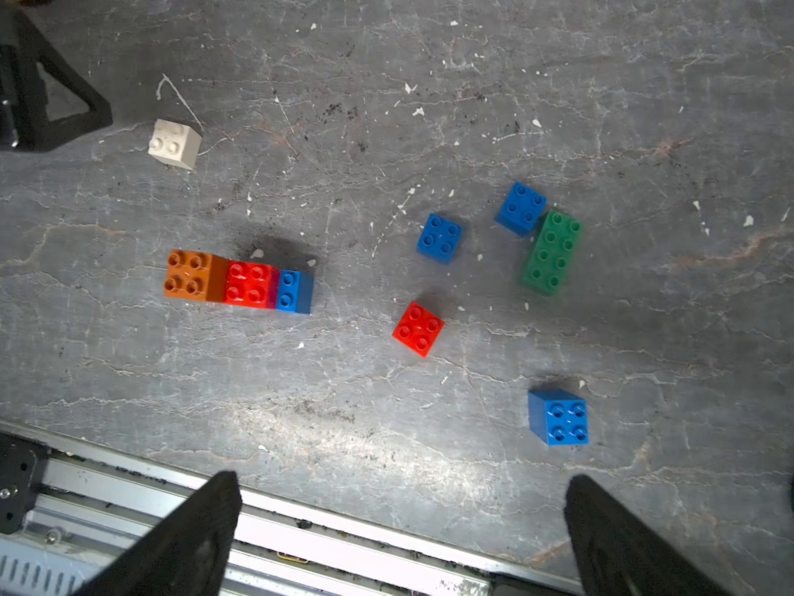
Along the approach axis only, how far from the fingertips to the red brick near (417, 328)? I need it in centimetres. 16.5 centimetres.
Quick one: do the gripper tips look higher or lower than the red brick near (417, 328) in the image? In the image, the gripper tips appear lower than the red brick near (417, 328).
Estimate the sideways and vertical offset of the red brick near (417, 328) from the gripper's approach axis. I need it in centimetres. It's 0.6 centimetres to the right and 5.1 centimetres down in the gripper's frame.
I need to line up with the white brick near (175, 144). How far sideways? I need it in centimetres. Best guess: 21.0 centimetres to the left.
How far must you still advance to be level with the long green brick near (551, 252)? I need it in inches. 8.3 inches.
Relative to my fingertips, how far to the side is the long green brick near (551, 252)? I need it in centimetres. About 12.2 centimetres to the right.
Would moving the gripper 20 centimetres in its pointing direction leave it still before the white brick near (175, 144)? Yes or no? yes
